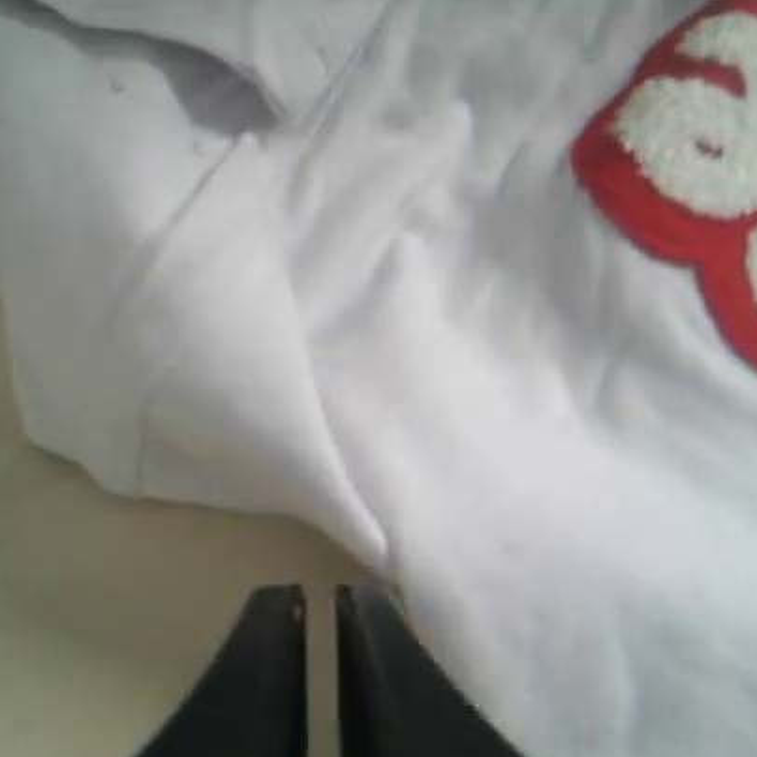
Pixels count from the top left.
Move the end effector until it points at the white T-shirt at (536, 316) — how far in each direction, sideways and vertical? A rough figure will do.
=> Needs 5 centimeters to the right and 2 centimeters up to point at the white T-shirt at (536, 316).
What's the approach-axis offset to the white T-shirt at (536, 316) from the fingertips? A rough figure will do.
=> 10 centimeters forward.
